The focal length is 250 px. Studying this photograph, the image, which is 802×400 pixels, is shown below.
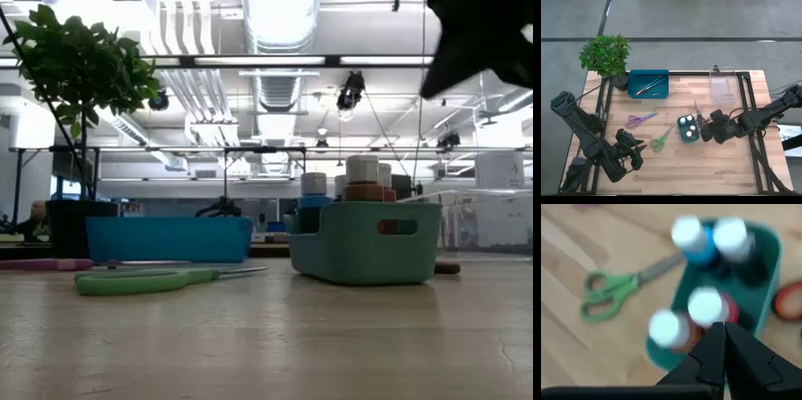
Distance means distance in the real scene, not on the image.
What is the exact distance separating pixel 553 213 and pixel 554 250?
0.082 meters

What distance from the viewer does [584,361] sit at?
0.371m

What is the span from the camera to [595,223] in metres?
0.431

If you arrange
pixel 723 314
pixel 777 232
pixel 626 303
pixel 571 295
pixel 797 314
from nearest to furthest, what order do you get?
1. pixel 723 314
2. pixel 797 314
3. pixel 777 232
4. pixel 626 303
5. pixel 571 295

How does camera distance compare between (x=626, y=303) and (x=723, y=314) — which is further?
(x=626, y=303)

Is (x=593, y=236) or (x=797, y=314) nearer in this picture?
(x=797, y=314)

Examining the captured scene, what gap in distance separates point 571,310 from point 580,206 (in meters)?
0.191

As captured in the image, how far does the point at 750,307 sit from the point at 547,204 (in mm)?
461

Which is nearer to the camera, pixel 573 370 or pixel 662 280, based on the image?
pixel 662 280

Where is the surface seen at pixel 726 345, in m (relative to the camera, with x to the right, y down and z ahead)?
(0.018, 0.014, 0.083)

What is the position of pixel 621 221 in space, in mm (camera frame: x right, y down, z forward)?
(-77, -126, 402)

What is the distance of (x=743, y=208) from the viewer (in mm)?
301

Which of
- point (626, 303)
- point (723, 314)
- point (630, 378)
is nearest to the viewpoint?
point (723, 314)

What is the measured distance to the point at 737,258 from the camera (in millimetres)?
202

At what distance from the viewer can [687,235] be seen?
0.636 feet

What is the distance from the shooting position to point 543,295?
0.450m

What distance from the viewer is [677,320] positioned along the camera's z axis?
195 mm

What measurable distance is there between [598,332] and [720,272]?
0.679ft

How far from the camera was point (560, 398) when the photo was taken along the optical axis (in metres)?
0.036

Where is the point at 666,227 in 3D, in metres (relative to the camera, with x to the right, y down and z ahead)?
(-0.006, -0.104, 0.355)

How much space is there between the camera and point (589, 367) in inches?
14.32

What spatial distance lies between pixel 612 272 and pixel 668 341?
220 mm

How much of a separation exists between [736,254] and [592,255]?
28.5 cm
